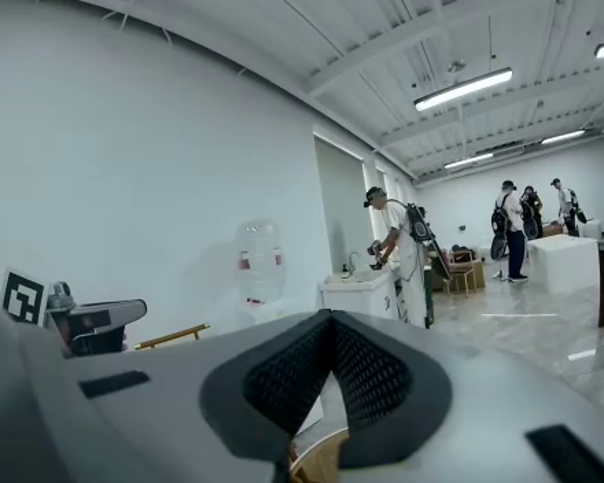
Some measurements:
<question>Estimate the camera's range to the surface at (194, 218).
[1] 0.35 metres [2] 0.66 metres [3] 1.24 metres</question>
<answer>[3]</answer>
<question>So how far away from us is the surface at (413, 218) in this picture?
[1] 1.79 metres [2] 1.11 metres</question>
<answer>[1]</answer>
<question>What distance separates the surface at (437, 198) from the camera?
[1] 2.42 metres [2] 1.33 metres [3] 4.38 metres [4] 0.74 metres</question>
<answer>[3]</answer>
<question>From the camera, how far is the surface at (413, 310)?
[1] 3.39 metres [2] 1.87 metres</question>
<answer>[2]</answer>
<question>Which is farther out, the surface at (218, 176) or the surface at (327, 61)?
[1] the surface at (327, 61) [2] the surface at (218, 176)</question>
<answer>[1]</answer>
